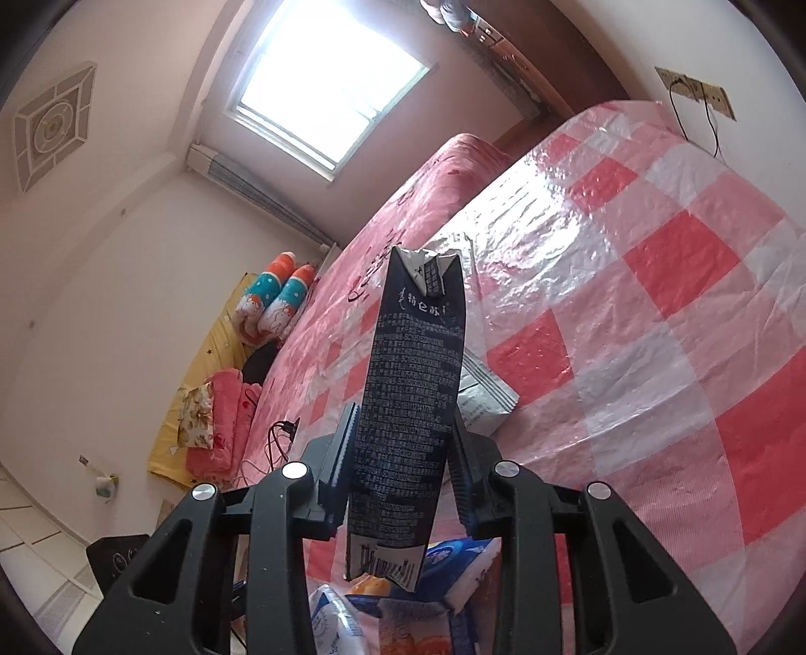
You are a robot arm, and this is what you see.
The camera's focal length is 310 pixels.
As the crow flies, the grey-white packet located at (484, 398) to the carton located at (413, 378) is three inches.
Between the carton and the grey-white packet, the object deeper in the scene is the grey-white packet.
